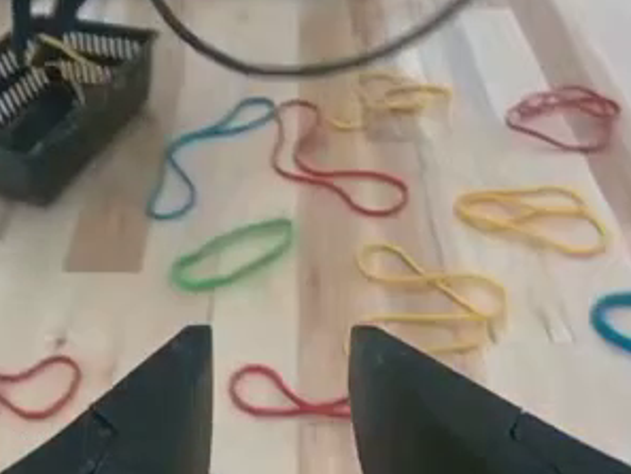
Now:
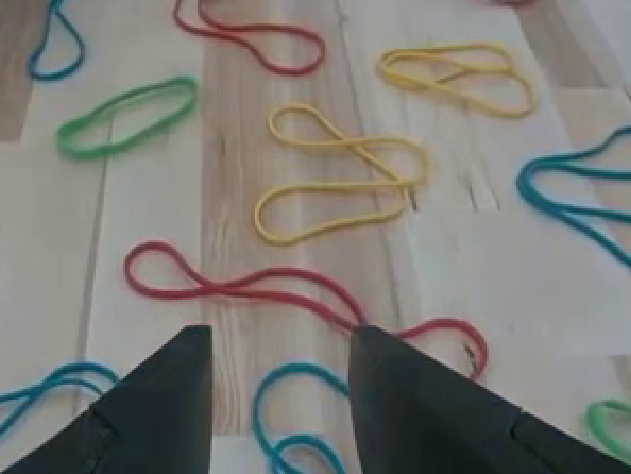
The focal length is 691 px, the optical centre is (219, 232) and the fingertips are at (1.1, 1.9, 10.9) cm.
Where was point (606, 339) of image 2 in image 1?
out of view
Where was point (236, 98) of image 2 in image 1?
[328, 237]
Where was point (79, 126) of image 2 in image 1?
[191, 260]
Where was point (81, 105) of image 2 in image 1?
[193, 241]
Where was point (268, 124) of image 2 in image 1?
[357, 260]
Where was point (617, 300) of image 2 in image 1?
out of view
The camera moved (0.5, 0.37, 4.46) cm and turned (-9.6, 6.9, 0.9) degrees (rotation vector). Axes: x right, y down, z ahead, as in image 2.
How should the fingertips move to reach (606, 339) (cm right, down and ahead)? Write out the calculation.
In image 1: out of view, so can't triangulate
Estimated depth ≈ 26.2 cm
Right of the camera = (x - centre x) * depth / focal length = (606 - 219) * 26.2 / 691 = 14.7 cm
Down from the camera = (y - centre y) * depth / focal length = (339 - 232) * 26.2 / 691 = 4.1 cm
Offset = (right, down, depth) - fingertips = (14.7, 4.1, 26.2) - (1.1, 1.9, 10.9) = (13.6, 2.2, 15.3) cm
Is that point where the fingertips would close? no
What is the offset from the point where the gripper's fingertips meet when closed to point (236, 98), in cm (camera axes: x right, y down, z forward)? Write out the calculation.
In image 1: (328, 237)
Lens distortion: small
Without the rotation = (328, 237) rotated by (9.6, -6.9, -0.9) degrees = (244, 120)
Shift in y = 120 - 98 = 22 px
Pixels from centre = 120 - 232 = -112 px
Depth = (focal length * move down - pixels from centre * move ahead) / shift = (691 * 0.37 - (-112) * 4.46) / 22 = (255.67 - (-499.52)) / 22 = 755.19 / 22 = 34.3 cm
Right of the camera = (x - centre x) * depth / focal length = (236 - 219) * 34.3 / 691 = 0.8 cm
Down from the camera = (y - centre y) * depth / focal length = (98 - 232) * 34.3 / 691 = -6.7 cm
Offset = (right, down, depth) - fingertips = (0.8, -6.7, 34.3) - (1.1, 1.9, 10.9) = (-0.3, -8.6, 23.4) cm
Is that point where the fingertips would close? no
